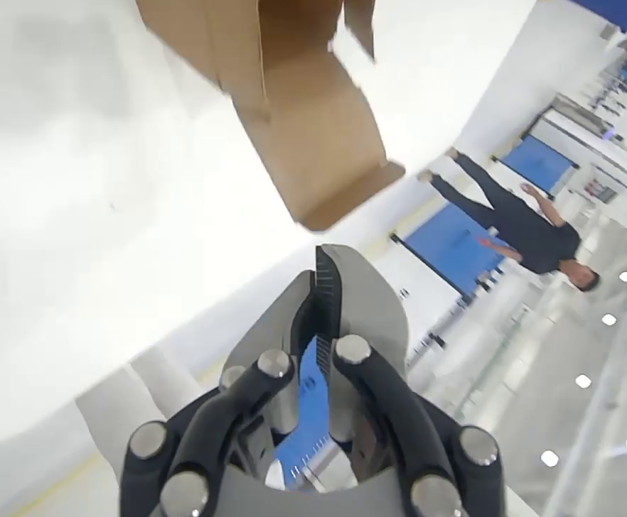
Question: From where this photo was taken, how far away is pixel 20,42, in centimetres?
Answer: 15.2

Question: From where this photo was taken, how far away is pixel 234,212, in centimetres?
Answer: 38.7

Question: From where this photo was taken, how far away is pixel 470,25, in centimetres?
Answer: 47.2

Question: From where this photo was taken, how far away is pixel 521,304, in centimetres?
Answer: 496.0

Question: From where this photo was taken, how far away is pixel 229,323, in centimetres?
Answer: 267.6

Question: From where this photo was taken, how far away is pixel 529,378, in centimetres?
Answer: 433.2

